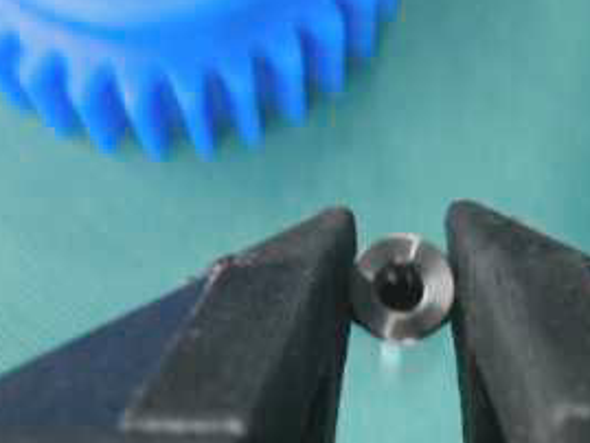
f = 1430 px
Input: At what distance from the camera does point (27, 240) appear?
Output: That's 10.4 in.
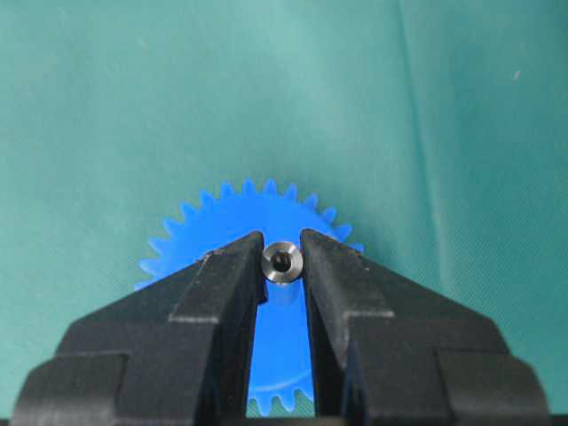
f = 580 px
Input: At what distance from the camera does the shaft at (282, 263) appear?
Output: That's 6.2 in.
